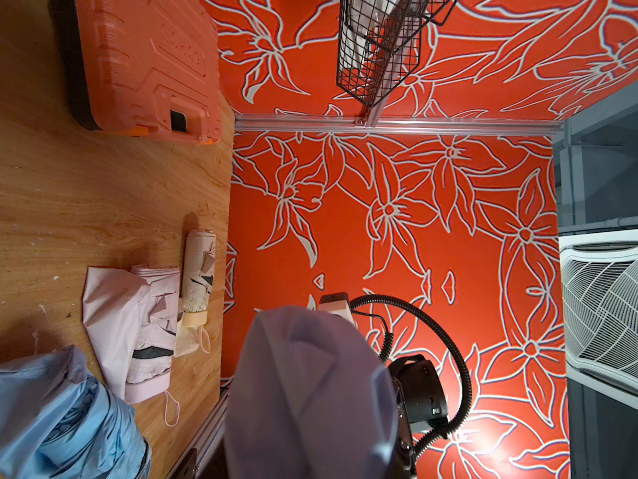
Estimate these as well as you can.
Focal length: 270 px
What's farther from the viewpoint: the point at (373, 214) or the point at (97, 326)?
The point at (373, 214)
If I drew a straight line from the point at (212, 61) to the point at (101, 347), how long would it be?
~416 mm
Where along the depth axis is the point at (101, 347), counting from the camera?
~279 mm
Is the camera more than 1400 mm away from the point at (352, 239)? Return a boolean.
False
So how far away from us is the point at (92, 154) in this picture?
~270 mm
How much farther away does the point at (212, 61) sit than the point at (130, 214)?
~98 mm
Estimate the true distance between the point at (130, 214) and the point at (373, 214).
~621 mm
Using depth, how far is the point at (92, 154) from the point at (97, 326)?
~169 mm
